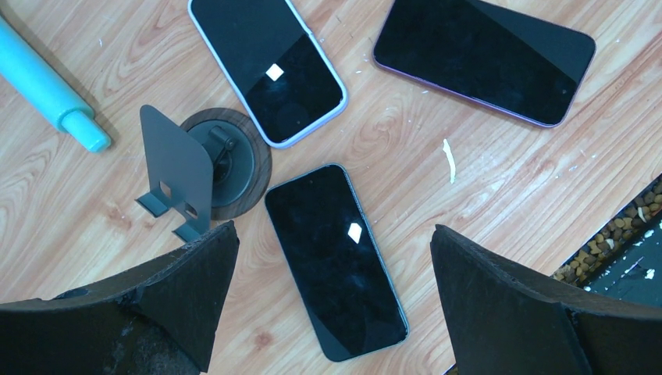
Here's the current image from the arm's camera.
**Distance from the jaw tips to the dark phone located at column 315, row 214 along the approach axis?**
Still 0.071m.

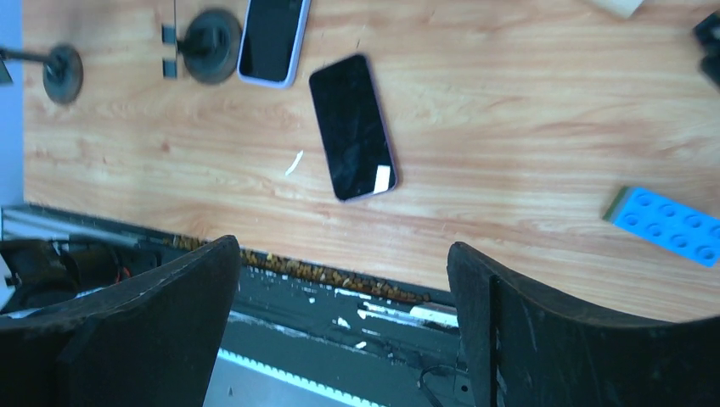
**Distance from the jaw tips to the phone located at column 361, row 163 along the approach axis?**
Still 0.188m.

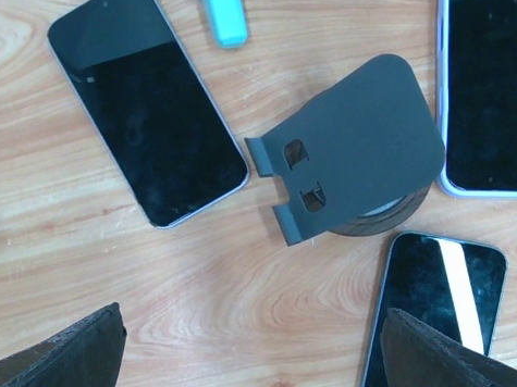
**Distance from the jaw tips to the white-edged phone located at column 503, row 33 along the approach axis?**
Still 0.201m.

